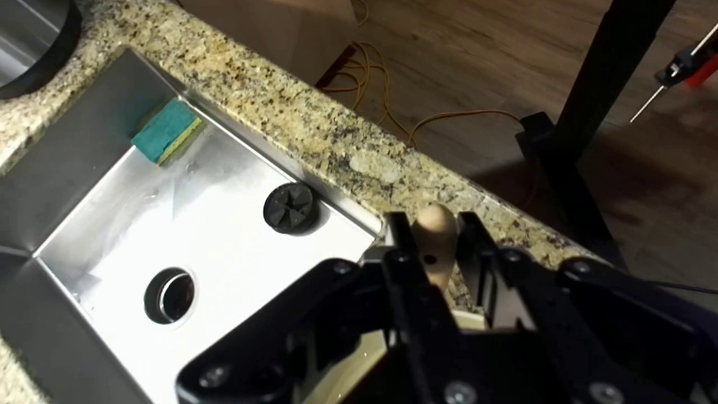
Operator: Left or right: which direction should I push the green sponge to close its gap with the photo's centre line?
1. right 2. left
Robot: 1. right
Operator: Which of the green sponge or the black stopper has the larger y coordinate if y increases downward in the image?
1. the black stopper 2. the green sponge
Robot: 1. the black stopper
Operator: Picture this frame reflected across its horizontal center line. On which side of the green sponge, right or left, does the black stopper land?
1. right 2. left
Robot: 1. right
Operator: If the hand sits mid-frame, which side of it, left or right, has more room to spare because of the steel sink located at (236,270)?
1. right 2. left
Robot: 1. right
